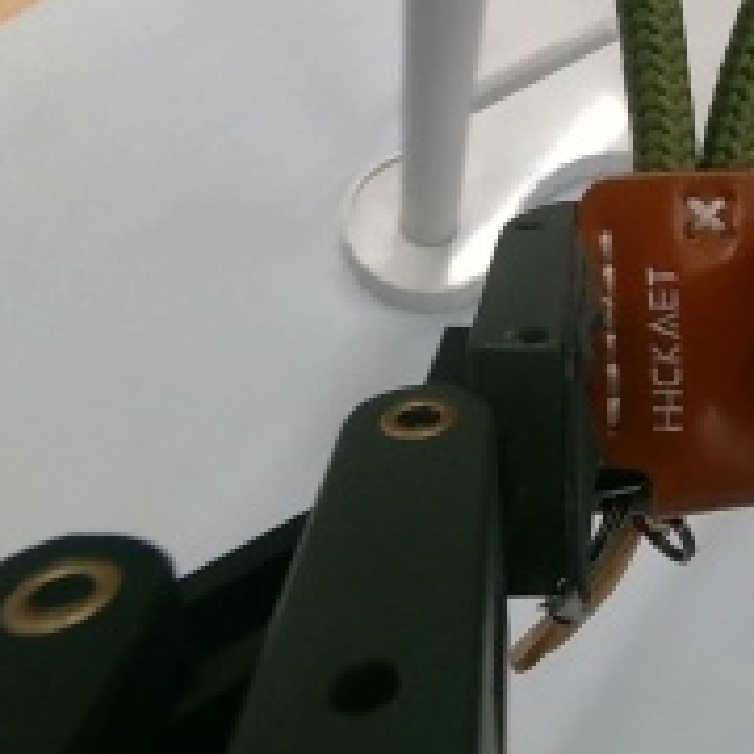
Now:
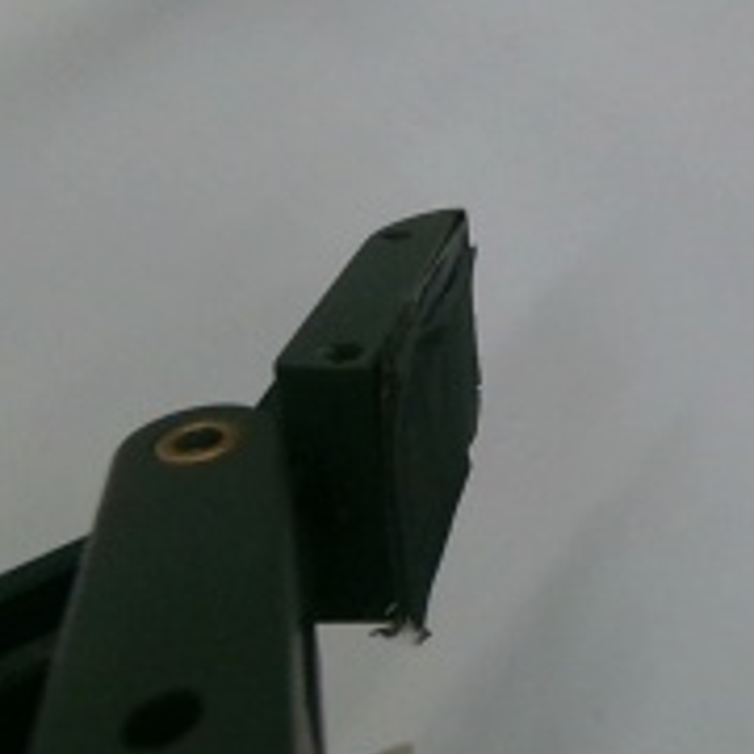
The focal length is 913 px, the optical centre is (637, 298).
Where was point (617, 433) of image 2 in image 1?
[705, 741]
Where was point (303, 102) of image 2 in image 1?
hidden
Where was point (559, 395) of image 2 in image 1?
[666, 716]
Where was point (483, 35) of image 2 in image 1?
hidden
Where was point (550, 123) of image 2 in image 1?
hidden
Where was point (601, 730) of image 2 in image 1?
out of view
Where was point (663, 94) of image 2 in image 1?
hidden
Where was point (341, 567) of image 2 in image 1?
on the gripper
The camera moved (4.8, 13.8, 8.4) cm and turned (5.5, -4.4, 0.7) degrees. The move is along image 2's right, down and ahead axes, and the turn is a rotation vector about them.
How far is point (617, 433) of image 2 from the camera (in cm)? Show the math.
Match in image 1: (705, 741)
Lens distortion: small
With the camera's turn undone = (705, 741) rotated by (-5.5, 4.4, -0.7) degrees = (788, 858)
Parallax in y = 858 - 433 = 425 px
Pixels from centre = 858 - 298 = 560 px
Depth = (focal length * move down - pixels from centre * move ahead) / parallax = (913 * 13.8 - 560 * 8.4) / 425 = (12599.4 - 4704) / 425 = 7895.4 / 425 = 18.6 cm
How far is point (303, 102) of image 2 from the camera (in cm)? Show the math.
Match in image 1: hidden, so can't triangulate
Estimated depth ≈ 21.2 cm
